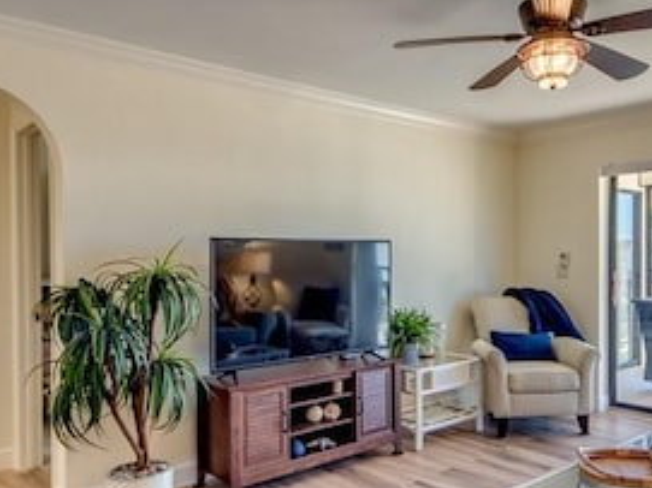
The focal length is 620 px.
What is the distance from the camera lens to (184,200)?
144 inches

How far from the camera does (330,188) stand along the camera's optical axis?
4.23m

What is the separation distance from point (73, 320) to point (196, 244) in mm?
857

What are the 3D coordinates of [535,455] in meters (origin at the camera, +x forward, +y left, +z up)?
(3.68, -1.33, -1.33)

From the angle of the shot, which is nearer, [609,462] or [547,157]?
[609,462]

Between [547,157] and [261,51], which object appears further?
[547,157]

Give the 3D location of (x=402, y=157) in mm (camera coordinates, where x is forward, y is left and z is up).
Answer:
(4628, -615, 649)

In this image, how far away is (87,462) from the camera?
3335 mm

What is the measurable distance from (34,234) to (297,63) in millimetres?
1864

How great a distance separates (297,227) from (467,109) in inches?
61.6

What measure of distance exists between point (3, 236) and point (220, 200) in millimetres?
1320

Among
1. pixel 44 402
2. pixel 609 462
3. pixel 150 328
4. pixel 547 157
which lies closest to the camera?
pixel 609 462

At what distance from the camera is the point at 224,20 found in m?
3.00

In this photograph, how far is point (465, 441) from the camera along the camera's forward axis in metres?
4.09

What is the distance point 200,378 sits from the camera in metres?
3.52

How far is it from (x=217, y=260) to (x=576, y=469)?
2074 millimetres

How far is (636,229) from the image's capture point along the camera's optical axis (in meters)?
5.42

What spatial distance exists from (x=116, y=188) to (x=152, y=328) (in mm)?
759

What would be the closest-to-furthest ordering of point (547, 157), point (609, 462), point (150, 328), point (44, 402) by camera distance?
point (609, 462)
point (150, 328)
point (44, 402)
point (547, 157)

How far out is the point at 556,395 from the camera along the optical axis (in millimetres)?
3998

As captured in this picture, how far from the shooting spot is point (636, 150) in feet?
14.7

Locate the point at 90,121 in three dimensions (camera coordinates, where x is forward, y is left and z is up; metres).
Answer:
(3.39, 1.13, 0.61)
